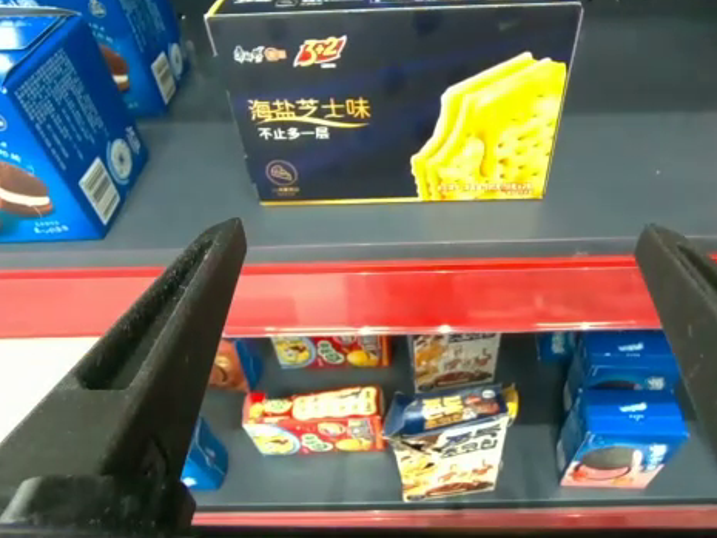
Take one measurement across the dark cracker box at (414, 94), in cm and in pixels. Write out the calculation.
Physical size ~ 15.7 cm
Edge pixels: (228, 94), (565, 94)
Apparent size = 565 - 228 = 337 px
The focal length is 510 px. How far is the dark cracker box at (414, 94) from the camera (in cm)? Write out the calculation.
Distance = focal length * physical size / apparent size = 510 * 15.7 / 337 = 23.8 cm
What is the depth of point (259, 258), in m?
0.255
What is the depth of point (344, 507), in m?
0.547
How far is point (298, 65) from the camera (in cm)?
22.7
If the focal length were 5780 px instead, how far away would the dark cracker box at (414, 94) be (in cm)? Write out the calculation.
Distance = focal length * physical size / apparent size = 5780 * 15.7 / 337 = 269.3 cm
